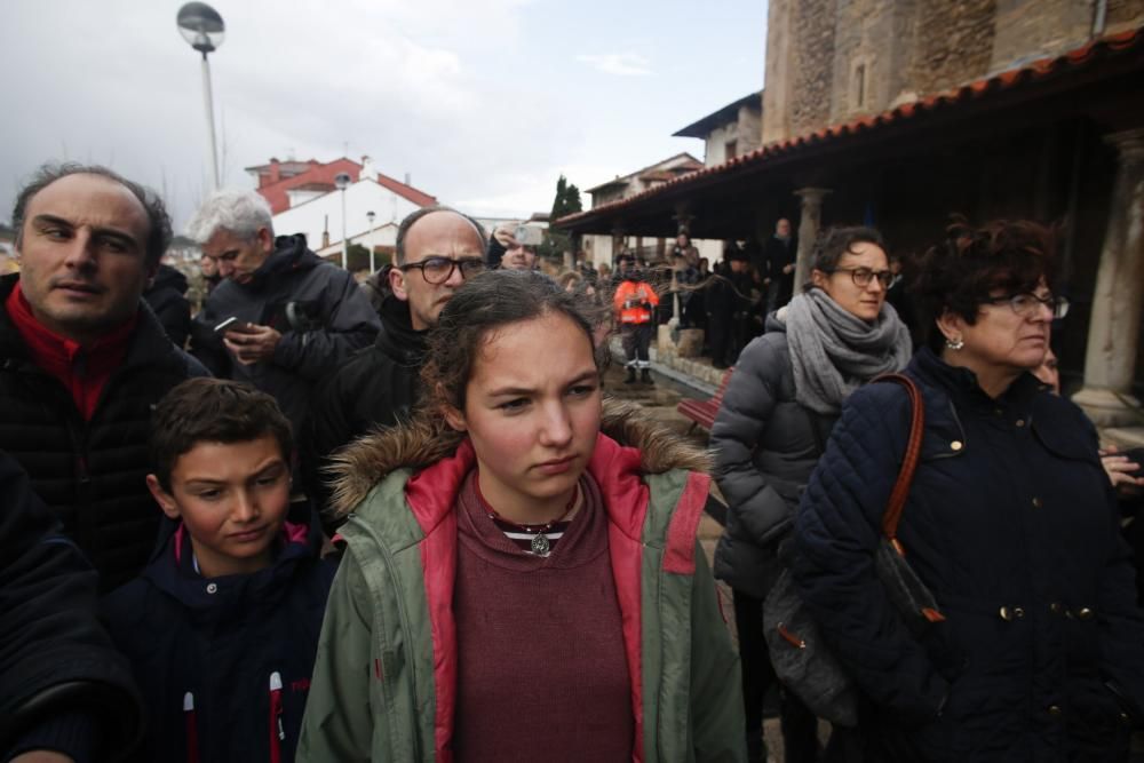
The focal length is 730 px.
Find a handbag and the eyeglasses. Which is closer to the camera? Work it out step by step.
Handbag: pixel (894, 577), depth ≈ 106.0 cm
Eyeglasses: pixel (444, 268), depth ≈ 128.5 cm
Comparison: 106.0 < 128.5
Closer to the camera: handbag
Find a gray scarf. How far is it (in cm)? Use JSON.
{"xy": [840, 349], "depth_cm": 141.7}
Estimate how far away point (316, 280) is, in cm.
181.8
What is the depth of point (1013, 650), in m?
1.02
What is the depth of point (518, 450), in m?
0.83
